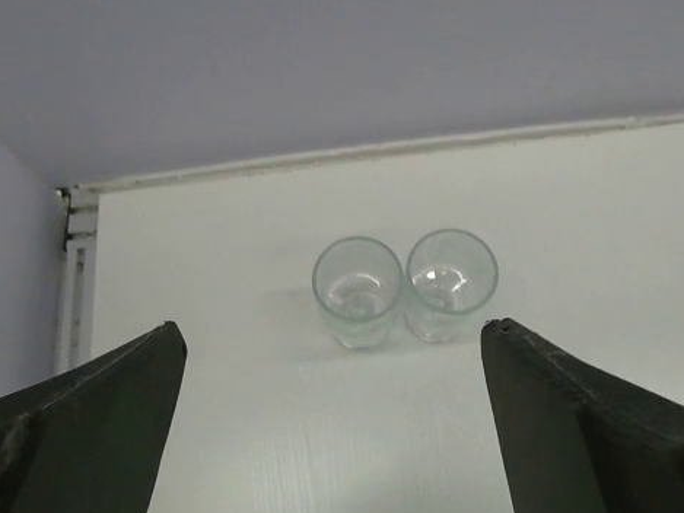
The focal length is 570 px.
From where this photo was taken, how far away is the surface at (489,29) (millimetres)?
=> About 468 millimetres from the camera.
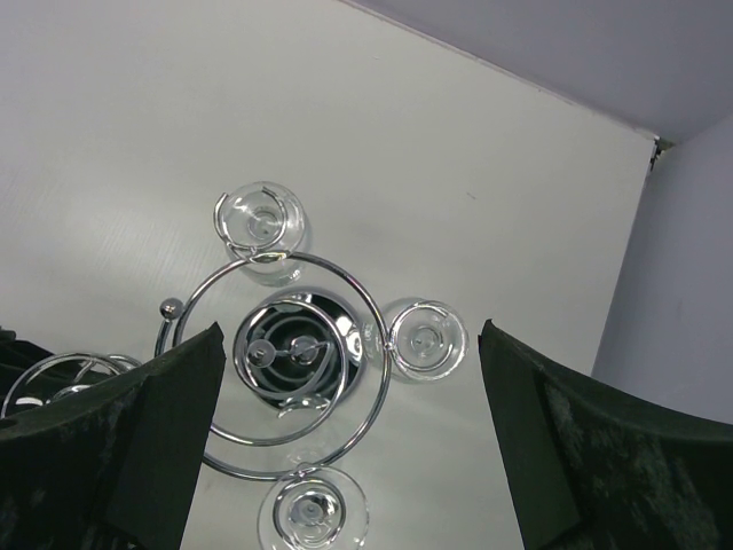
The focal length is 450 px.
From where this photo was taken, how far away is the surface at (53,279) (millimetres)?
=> About 500 millimetres from the camera.
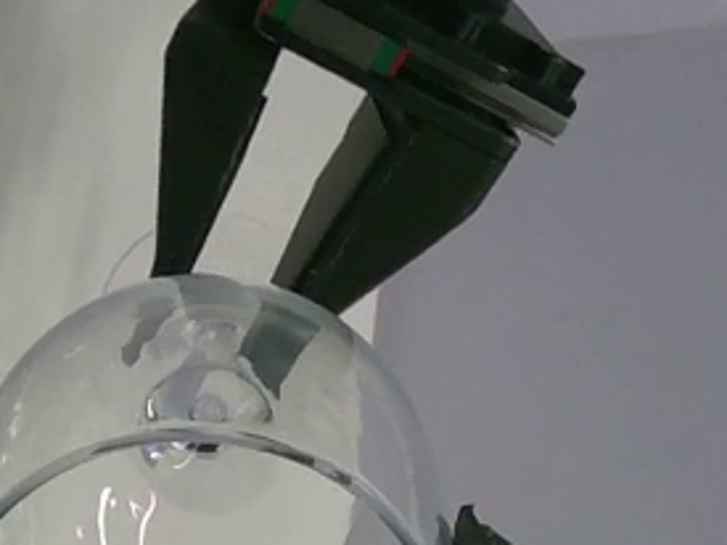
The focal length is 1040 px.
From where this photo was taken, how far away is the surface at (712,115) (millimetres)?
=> About 764 millimetres from the camera.
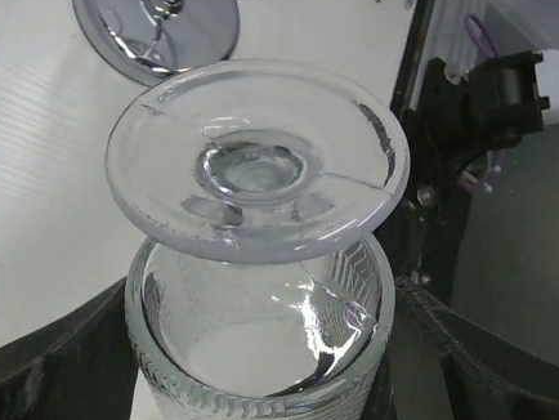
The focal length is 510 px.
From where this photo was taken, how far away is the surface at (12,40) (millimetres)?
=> About 393 millimetres from the camera.
